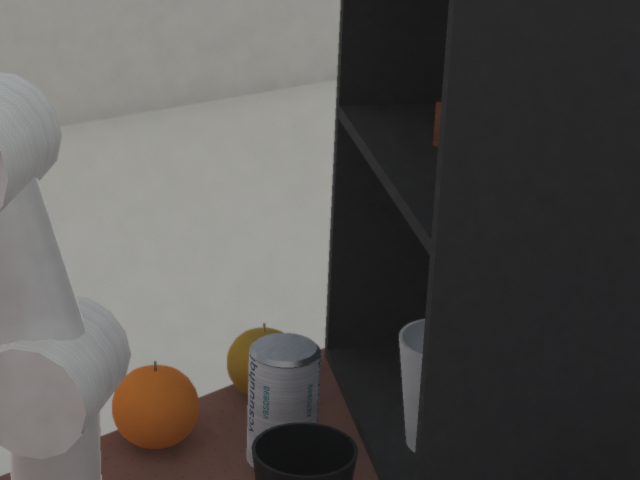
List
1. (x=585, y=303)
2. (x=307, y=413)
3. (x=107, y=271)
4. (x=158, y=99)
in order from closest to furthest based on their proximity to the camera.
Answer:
(x=585, y=303)
(x=307, y=413)
(x=107, y=271)
(x=158, y=99)

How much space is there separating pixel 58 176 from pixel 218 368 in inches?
53.75

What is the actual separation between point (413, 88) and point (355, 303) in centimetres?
24.3

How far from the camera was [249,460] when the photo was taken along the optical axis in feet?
4.45

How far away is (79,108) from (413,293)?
357.5 centimetres

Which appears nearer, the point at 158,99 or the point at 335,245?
the point at 335,245

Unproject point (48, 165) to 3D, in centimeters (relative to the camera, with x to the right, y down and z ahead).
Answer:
(-20.3, -5.6, 108.3)

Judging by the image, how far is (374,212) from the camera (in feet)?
4.96

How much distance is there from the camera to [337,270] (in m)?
1.53

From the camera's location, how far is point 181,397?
1.35 meters

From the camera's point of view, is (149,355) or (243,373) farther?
(149,355)

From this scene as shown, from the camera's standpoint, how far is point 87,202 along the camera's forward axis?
4.31 meters

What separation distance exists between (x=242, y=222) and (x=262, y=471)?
3.06 m

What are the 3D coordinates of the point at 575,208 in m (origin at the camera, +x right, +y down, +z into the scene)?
(0.201, -0.025, 1.137)

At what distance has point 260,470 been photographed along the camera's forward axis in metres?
1.17

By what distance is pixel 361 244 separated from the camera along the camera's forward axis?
1522mm

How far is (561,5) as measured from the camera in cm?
106.9

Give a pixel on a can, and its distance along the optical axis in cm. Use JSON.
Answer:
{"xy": [281, 383], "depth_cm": 130.3}
